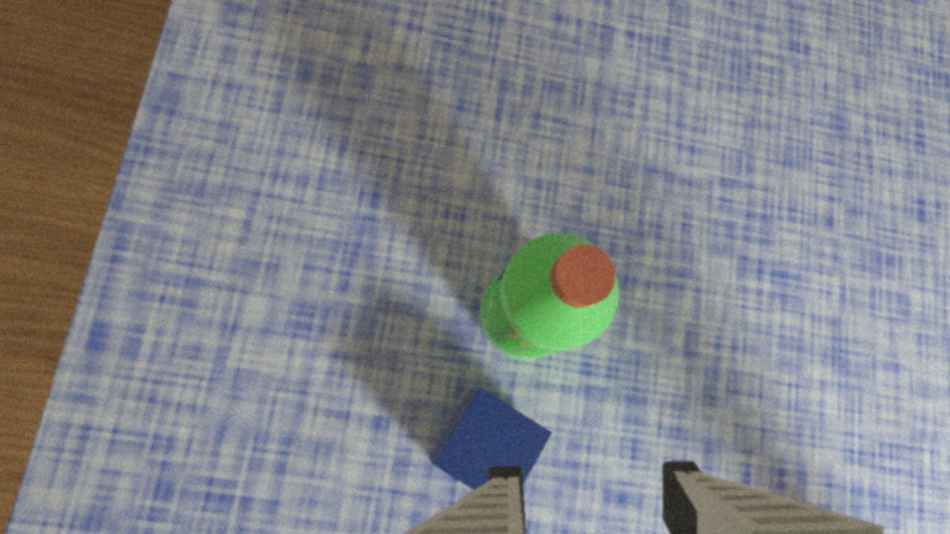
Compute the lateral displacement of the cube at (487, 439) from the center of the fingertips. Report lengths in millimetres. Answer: Left 29 millimetres
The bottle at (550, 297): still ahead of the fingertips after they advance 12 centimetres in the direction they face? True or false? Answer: True
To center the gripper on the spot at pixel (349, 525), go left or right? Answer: Left
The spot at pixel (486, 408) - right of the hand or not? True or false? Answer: False
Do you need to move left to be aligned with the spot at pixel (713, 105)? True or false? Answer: False
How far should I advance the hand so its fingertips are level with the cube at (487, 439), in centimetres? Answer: 23.2 centimetres
